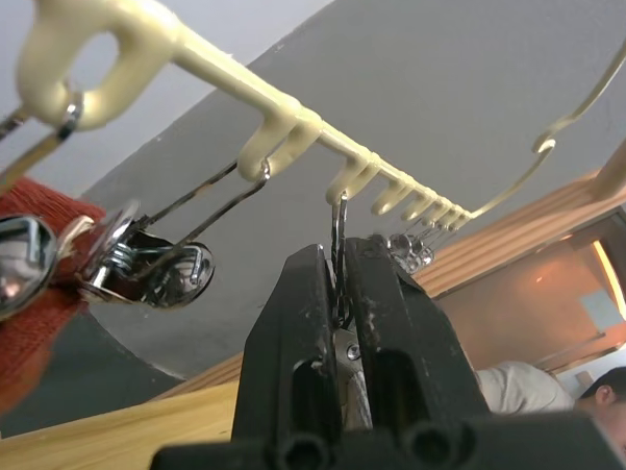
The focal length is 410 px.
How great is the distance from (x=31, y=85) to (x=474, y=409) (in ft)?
0.294

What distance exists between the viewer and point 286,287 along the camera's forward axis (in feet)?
0.267

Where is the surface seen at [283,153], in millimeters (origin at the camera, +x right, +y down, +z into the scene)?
(-7, -21, 105)

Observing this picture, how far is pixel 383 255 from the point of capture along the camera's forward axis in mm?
87

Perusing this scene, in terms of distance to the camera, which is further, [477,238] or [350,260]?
[477,238]

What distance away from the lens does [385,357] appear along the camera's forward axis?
0.211 feet

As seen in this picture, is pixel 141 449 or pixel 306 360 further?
pixel 141 449

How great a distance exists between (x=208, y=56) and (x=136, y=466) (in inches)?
11.59

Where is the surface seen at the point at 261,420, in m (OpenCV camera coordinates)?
(-0.008, 0.028, 0.062)

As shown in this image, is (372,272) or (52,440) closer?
(372,272)

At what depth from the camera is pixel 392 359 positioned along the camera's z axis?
0.211ft

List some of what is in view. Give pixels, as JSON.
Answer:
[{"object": "metal clip", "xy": [340, 287]}]

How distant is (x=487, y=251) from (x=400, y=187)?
0.323 meters

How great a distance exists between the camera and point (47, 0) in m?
0.063

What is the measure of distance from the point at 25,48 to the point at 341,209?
81mm

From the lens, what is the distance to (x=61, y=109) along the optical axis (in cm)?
7.7

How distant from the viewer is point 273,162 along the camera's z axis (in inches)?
4.25

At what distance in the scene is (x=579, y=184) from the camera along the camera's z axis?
17.05 inches
